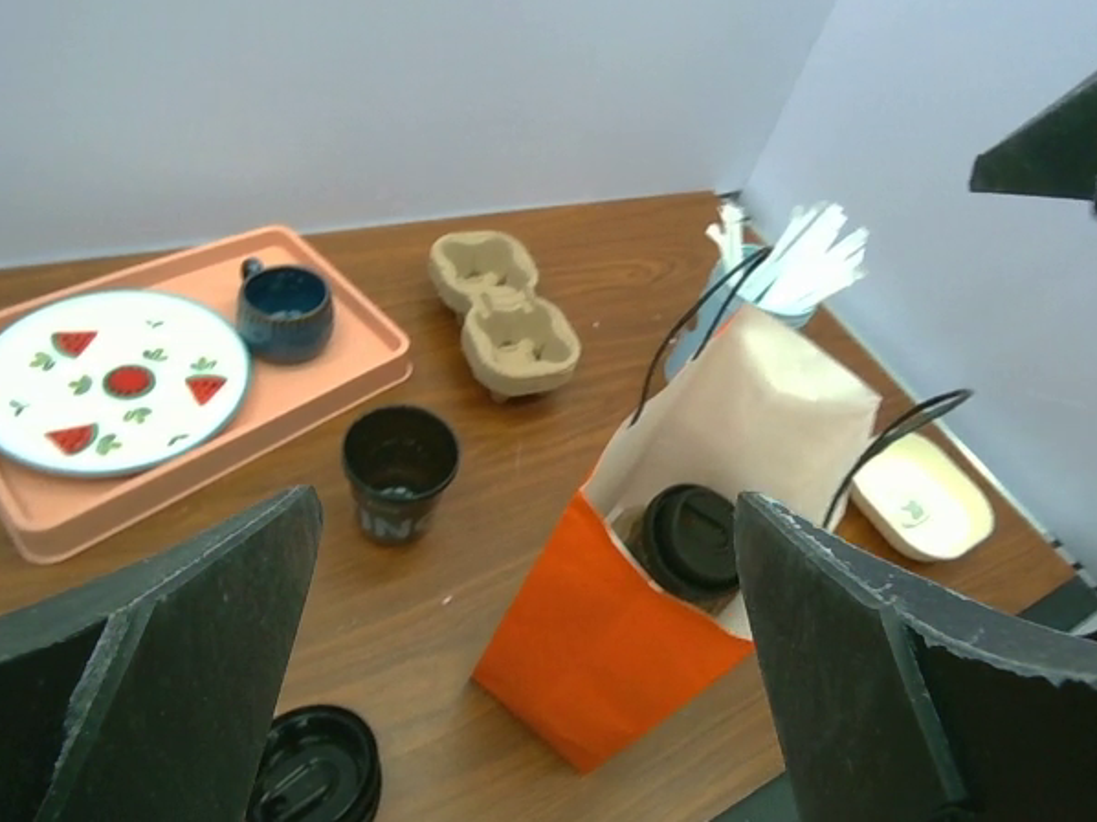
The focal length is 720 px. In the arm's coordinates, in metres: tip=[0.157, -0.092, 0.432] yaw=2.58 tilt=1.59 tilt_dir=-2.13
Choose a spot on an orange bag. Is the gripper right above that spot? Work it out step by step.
Orange bag: at (595, 655)
Where the gripper would land: below the picture
Gap right in the picture ≈ 0.092 m
Gap up in the picture ≈ 0.084 m
Picture right, in the arm's axes = (cos(yaw), sin(yaw)) = (cos(2.58), sin(2.58)) = (-0.846, 0.533)
Picture up, in the arm's axes = (-sin(yaw), cos(yaw)) = (-0.533, -0.846)
Move = gap right × picture right + gap up × picture up = 0.092 × (-0.846, 0.533) + 0.084 × (-0.533, -0.846) = (-0.123, -0.022) m
Goal = tip + move = (0.157, -0.092) + (-0.123, -0.022) = (0.034, -0.114) m
Length of the move = √((-0.123)² + (-0.022)²) = 0.125 m
Lined up (within 0.02 m)? 0.125 ≥ 0.02, so no
